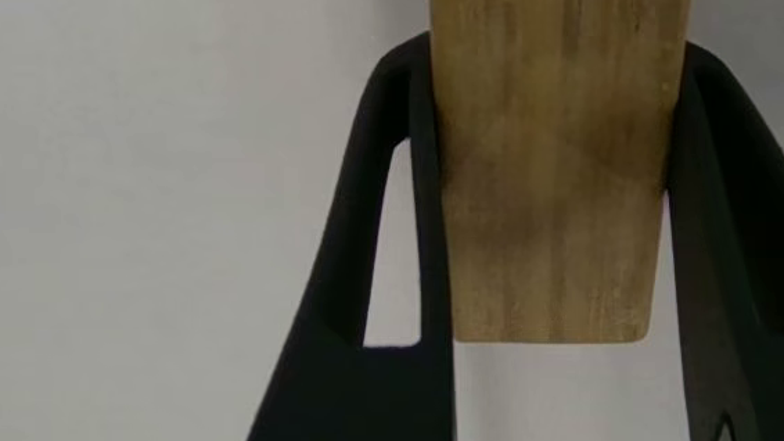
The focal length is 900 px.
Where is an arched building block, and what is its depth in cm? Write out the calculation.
Location: (557, 119)
Edges: (437, 108), (673, 108)
Apparent span = 673 - 437 = 236 px
Actual span ~ 2.7 cm
Distance = focal length * actual span / apparent span = 900 * 2.7 / 236 = 10.3 cm
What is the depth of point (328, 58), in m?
0.149
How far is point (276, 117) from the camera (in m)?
0.157
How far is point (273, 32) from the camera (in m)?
0.148
